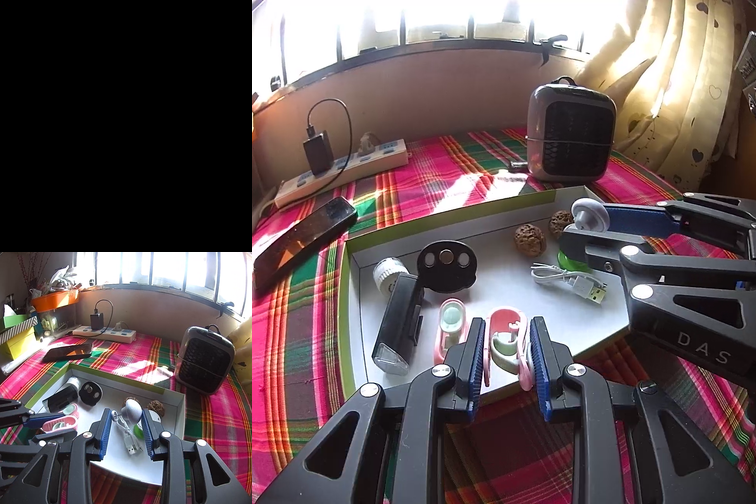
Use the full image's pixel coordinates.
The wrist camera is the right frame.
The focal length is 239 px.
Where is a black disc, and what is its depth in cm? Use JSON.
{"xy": [446, 266], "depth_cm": 17.6}
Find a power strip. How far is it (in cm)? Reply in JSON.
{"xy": [368, 167], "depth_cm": 30.6}
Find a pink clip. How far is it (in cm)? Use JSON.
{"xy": [506, 322], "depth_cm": 11.8}
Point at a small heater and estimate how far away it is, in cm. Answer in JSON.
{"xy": [570, 136], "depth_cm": 25.4}
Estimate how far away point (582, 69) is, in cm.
38.3
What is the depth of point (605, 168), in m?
0.290
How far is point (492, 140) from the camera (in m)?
0.419
